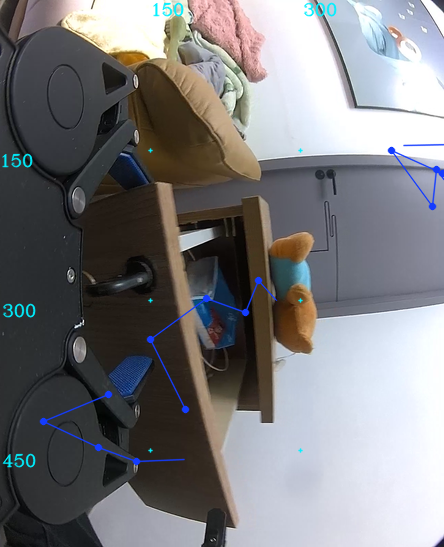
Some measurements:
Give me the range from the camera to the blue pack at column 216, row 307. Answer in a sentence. Measured from the camera, the blue pack at column 216, row 307 is 418 mm away.
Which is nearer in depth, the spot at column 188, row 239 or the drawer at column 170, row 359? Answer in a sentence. The spot at column 188, row 239 and the drawer at column 170, row 359 differ in depth, and the closer of them is the drawer at column 170, row 359.
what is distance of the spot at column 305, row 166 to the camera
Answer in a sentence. The spot at column 305, row 166 has a depth from the camera of 1150 mm.
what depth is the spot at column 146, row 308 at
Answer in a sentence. The z-distance from the camera to the spot at column 146, row 308 is 137 mm.
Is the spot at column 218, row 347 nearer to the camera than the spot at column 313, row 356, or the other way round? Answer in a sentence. Checking the spot at column 313, row 356 against the spot at column 218, row 347, the one with less depth is the spot at column 218, row 347.
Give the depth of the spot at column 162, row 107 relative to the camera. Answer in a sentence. Relative to the camera, the spot at column 162, row 107 sits at a depth of 227 mm.
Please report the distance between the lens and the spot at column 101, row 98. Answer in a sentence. From the lens, the spot at column 101, row 98 is about 59 mm away.
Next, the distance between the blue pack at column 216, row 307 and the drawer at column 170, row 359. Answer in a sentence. The direct distance between the blue pack at column 216, row 307 and the drawer at column 170, row 359 works out to 278 mm.
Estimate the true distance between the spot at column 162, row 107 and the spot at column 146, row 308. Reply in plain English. Straight-line distance, the spot at column 162, row 107 to the spot at column 146, row 308: 220 mm.
